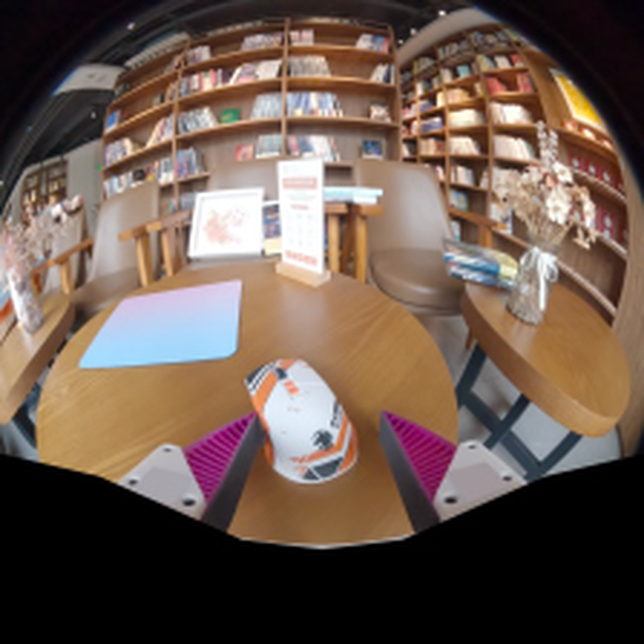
the point at (392, 372) depth value - 10 inches
the point at (343, 294) distance from lens - 16 inches
farther from camera (the point at (205, 194) vs the point at (493, 337)) - the point at (205, 194)
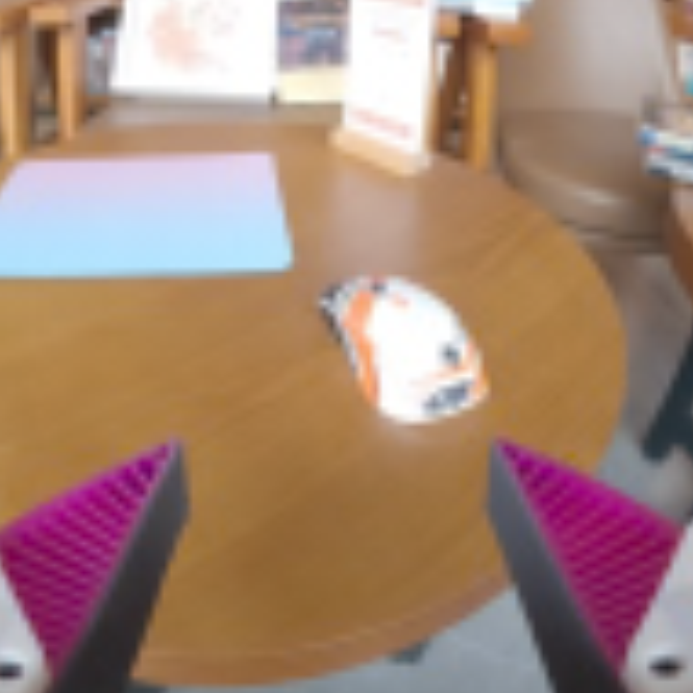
the point at (324, 499) depth value - 12 inches
the point at (558, 47) distance from lens - 43 inches
farther from camera (the point at (40, 149) vs the point at (412, 390)) - the point at (40, 149)
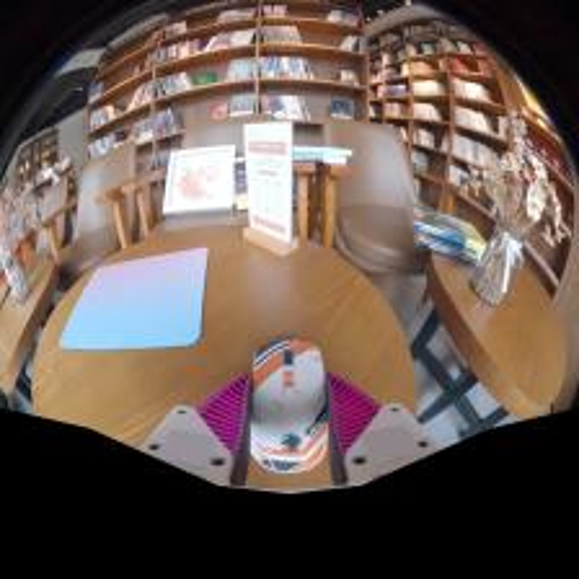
the point at (407, 373) depth value - 8 inches
the point at (156, 301) distance from lens - 11 inches
farther from camera (the point at (471, 202) vs the point at (138, 425)) - the point at (471, 202)
